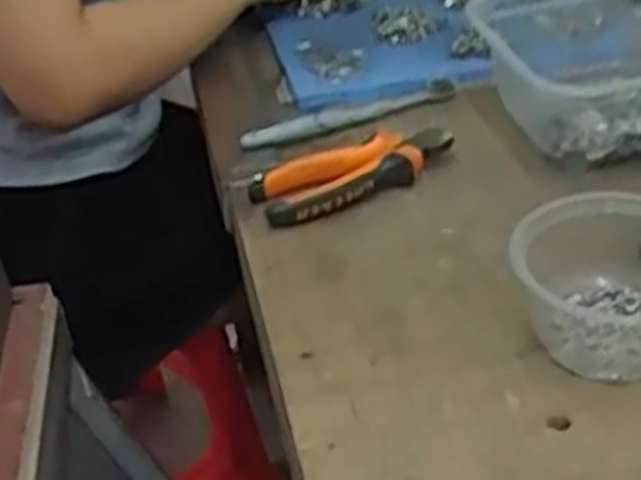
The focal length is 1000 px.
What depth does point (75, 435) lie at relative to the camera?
0.716 metres

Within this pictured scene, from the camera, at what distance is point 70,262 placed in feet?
3.166

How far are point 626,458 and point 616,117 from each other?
0.283 meters

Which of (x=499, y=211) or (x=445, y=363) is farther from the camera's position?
(x=499, y=211)

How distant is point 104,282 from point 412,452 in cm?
54.6

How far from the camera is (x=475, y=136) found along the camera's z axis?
29.33 inches

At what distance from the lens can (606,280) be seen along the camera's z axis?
0.585m

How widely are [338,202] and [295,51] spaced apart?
0.243 meters

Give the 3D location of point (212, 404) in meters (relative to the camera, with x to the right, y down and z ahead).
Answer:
(-0.130, 0.199, 1.203)

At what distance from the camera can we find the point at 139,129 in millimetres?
913

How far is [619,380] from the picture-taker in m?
0.539

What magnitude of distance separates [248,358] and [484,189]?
823mm

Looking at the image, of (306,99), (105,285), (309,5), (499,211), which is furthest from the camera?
(105,285)

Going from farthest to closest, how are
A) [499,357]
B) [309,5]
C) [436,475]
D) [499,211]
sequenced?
[309,5] → [499,211] → [499,357] → [436,475]

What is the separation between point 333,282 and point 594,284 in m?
0.159

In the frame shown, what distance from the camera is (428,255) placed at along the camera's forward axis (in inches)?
25.17

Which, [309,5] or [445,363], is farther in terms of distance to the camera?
[309,5]

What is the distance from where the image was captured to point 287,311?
0.594m

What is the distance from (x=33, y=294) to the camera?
698 millimetres

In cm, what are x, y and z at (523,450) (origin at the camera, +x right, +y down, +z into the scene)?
(10.4, 10.8, 50.4)

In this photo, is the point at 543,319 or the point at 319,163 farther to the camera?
the point at 319,163

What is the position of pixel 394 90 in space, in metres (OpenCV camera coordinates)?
(0.058, -0.115, 0.787)

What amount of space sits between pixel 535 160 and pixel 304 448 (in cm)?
30.9
